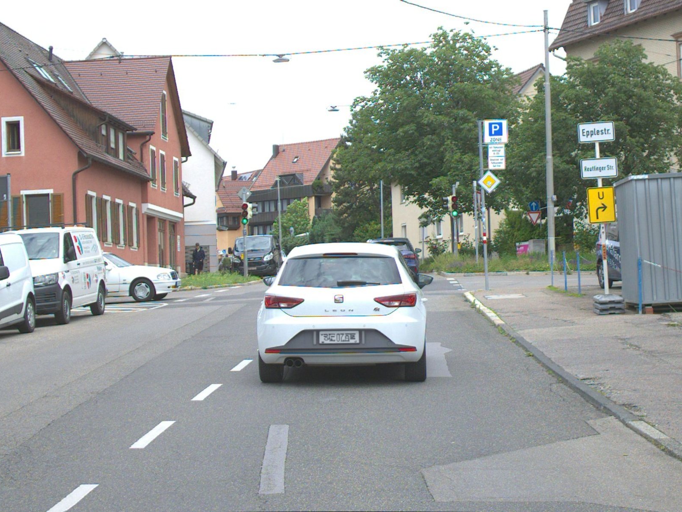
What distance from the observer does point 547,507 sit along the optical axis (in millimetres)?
8482

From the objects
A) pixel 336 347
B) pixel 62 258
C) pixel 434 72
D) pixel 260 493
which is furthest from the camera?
pixel 434 72

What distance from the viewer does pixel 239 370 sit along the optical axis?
16997mm

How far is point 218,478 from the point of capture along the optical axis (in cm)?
940

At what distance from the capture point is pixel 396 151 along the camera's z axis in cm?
6710

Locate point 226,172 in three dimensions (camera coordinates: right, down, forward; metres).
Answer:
(-6.09, -4.40, 77.55)

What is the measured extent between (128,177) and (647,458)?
44614mm

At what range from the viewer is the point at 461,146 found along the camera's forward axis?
62.7 meters

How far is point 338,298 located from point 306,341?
517 mm

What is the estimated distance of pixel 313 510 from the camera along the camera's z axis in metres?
8.36

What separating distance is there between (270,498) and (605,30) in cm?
6493

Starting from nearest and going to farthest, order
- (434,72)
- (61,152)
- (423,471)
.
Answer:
1. (423,471)
2. (61,152)
3. (434,72)

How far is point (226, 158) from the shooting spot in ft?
255

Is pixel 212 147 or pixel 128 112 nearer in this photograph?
pixel 128 112

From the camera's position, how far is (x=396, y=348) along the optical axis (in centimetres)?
1405

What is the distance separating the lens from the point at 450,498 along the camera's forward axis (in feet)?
28.4

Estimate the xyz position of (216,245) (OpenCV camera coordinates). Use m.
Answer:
(-6.33, -0.52, 74.10)

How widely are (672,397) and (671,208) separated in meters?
10.3

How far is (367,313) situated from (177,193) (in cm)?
4792

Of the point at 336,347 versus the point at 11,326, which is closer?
the point at 336,347

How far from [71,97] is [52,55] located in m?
6.77

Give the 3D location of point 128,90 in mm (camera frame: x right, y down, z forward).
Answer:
(-8819, -6828, 60594)

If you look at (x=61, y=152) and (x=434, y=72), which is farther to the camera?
(x=434, y=72)
